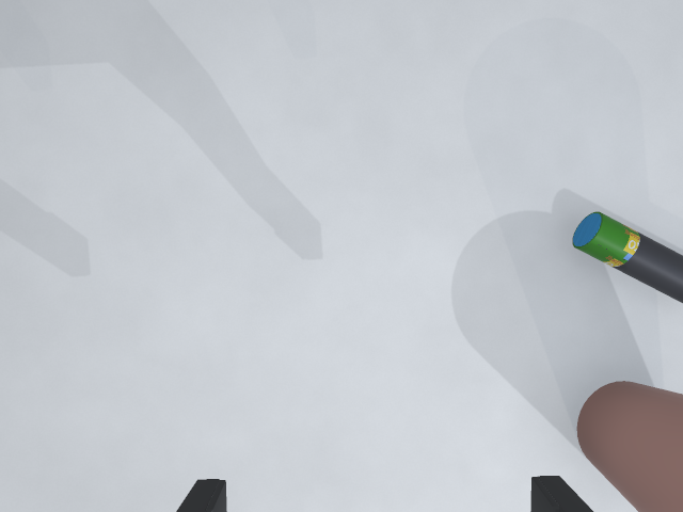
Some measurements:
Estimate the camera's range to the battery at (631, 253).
Roughly 8.6 inches

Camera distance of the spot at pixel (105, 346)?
Roughly 8.8 inches

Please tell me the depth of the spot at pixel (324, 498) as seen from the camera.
Roughly 9.1 inches

